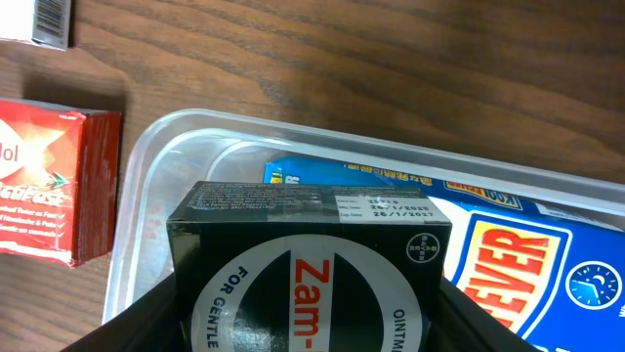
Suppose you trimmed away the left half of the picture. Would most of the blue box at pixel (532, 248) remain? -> yes
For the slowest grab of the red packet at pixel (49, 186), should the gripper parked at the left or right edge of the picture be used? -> right
